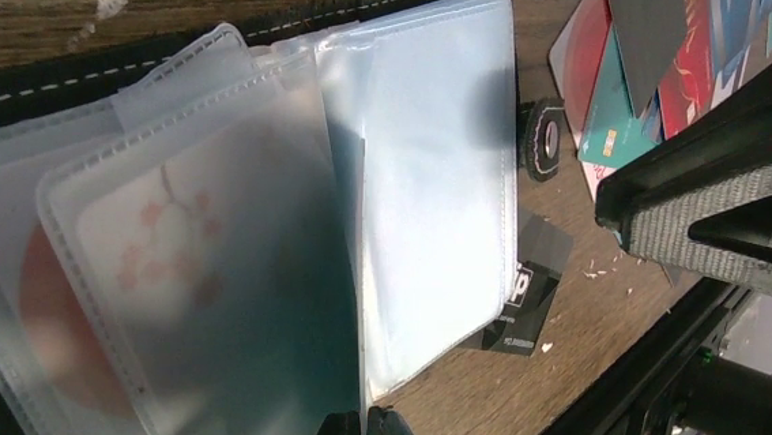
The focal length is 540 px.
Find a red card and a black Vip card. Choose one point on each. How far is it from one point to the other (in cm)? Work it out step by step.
Red card: at (686, 86), depth ≈ 26.4 cm
Black Vip card: at (543, 244), depth ≈ 21.0 cm
Offset in the image plane ≈ 12.1 cm
Depth offset = 26.4 − 21.0 = 5.4 cm
Straight-line distance = √(offset in the image plane² + depth offset²) = √(12.1² + 5.4²) = 13.3 cm
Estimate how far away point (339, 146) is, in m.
0.11
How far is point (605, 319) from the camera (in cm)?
28.8
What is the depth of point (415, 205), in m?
0.13
